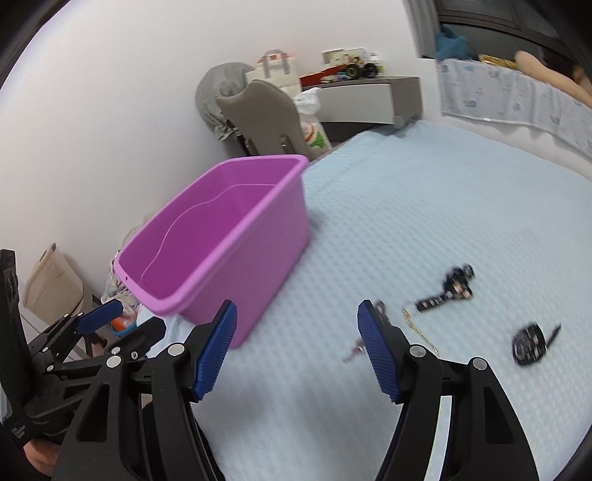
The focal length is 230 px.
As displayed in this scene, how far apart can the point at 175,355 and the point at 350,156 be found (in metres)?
0.818

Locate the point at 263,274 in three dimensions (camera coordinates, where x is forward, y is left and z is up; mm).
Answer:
(364, 55, -36)

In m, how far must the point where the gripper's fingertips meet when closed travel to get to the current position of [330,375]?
0.220

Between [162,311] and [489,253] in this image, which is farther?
[489,253]

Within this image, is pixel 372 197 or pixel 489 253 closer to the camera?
pixel 489 253

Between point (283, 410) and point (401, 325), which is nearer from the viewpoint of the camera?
point (283, 410)

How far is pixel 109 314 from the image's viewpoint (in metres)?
0.161

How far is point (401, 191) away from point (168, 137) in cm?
123.0

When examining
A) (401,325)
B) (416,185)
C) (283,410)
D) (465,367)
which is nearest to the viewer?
(465,367)

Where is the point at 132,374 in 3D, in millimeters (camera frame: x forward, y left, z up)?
(63, 66, -48)

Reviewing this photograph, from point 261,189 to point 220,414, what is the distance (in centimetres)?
45.9

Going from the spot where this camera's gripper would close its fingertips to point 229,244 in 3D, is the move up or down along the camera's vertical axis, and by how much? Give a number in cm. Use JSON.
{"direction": "up", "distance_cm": 4.6}

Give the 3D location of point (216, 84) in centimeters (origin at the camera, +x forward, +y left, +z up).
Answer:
(89.5, 42.3, 87.9)

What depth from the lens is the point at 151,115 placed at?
0.899 meters

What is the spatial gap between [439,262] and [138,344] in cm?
45.4

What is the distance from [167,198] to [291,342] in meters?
1.212

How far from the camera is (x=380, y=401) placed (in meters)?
0.244

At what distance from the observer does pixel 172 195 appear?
1.186 m

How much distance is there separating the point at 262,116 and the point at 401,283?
0.798 m

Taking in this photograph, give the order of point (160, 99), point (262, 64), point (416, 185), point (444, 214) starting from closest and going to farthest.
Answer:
1. point (444, 214)
2. point (416, 185)
3. point (262, 64)
4. point (160, 99)

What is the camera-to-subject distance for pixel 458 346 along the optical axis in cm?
25.7

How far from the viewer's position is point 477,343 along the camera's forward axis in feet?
0.807

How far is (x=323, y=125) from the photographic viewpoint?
1.023 m

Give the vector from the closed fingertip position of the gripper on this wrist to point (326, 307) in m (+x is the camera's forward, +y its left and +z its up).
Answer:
(0.247, -0.049, -0.056)

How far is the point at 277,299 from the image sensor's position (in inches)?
16.30

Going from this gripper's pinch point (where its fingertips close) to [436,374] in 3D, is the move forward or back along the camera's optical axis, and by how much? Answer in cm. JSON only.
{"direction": "back", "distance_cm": 6.9}

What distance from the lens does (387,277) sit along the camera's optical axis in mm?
383
